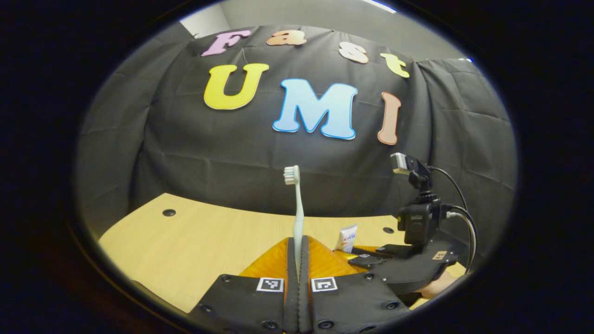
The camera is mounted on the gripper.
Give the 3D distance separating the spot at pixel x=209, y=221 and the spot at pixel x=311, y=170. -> 21.1 inches
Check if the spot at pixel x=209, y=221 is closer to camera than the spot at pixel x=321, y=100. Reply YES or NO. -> YES
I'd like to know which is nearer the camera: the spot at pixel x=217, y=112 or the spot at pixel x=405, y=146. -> the spot at pixel x=217, y=112
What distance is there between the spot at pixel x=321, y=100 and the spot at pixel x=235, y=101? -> 17.6 inches
